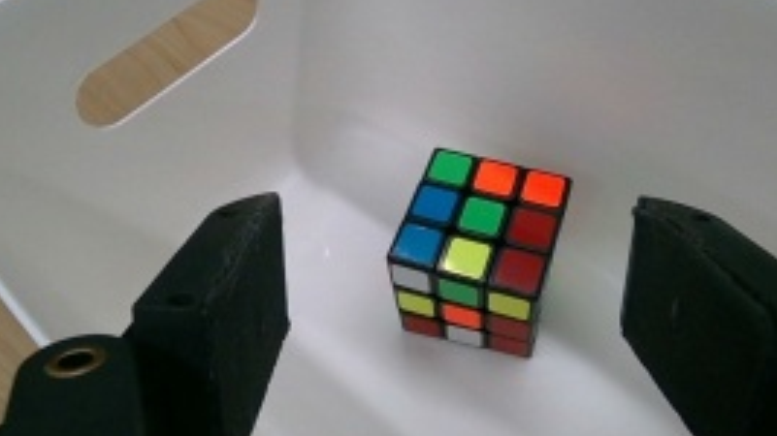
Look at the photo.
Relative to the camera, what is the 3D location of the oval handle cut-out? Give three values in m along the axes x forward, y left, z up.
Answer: (0.396, 0.124, 0.121)
